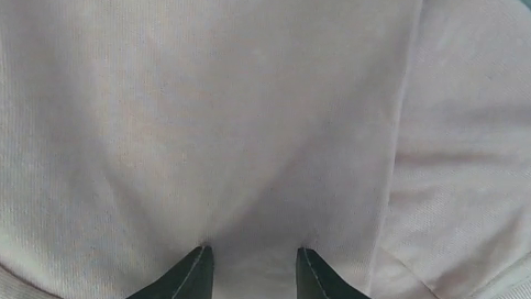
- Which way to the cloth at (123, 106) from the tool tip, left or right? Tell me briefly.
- left
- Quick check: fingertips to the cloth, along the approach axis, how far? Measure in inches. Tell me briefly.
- 0.8 in in the pointing direction.
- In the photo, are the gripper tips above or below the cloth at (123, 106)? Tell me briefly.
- The gripper tips appear below the cloth at (123, 106) in the photo.
